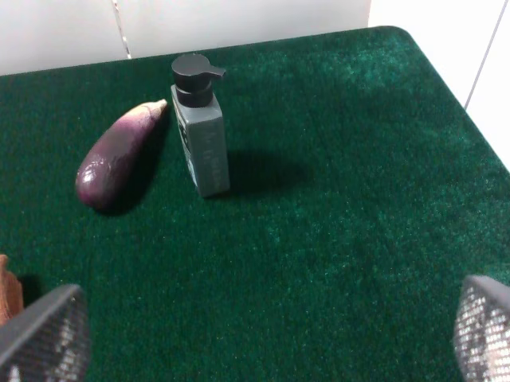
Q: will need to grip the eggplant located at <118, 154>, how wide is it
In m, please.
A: approximately 0.044 meters
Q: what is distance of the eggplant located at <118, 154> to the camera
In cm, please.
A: approximately 48.1 centimeters
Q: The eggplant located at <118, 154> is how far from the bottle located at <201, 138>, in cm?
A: approximately 10.2 centimeters
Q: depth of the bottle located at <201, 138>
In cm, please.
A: approximately 43.0 centimeters
